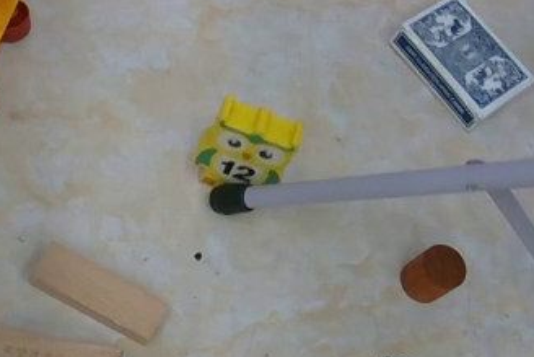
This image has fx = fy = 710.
Suppose the owl toy at (248, 145) leans over sideways onto the brown cylinder at (435, 273). Which side of the owl toy at (248, 145) should be propped, left or right, camera's view? right
Does a push to the right in the image carry the owl toy at (248, 145) away from or toward the blue card deck at (445, 41)? toward
